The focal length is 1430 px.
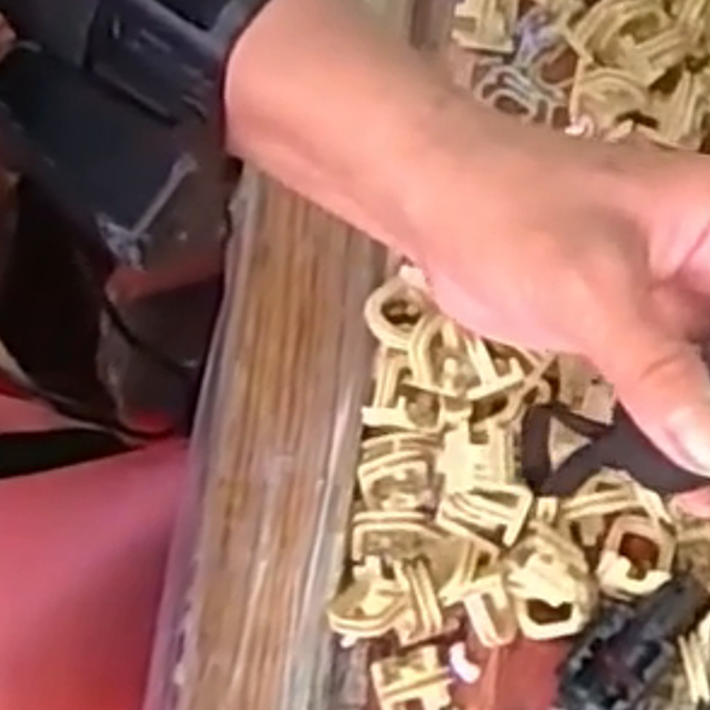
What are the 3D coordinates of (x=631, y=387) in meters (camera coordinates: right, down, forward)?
(0.061, 0.007, 0.311)

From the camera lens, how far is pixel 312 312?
0.454 metres

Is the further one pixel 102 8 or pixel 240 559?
pixel 240 559

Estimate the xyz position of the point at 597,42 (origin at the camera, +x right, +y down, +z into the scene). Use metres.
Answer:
(0.082, -0.106, 0.479)

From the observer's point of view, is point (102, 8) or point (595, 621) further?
point (595, 621)

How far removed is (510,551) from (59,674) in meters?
0.153

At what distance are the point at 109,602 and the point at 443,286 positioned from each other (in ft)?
0.680

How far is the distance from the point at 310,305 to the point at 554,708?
146 millimetres

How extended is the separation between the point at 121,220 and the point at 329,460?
116mm

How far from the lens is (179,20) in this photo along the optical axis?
1.198 feet

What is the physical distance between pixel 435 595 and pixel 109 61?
179mm

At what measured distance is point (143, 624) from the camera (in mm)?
506

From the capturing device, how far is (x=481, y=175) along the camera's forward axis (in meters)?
0.327

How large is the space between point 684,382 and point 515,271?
0.045 m

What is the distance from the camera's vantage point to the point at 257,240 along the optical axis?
45.7 cm

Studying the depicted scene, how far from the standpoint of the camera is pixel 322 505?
0.439m

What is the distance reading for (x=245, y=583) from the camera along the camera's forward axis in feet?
1.428

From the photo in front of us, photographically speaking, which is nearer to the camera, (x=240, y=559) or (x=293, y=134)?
(x=293, y=134)

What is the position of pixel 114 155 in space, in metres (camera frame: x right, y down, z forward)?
(-0.060, -0.050, 0.366)

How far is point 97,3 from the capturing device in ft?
1.221

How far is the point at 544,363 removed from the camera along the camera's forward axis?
0.440m
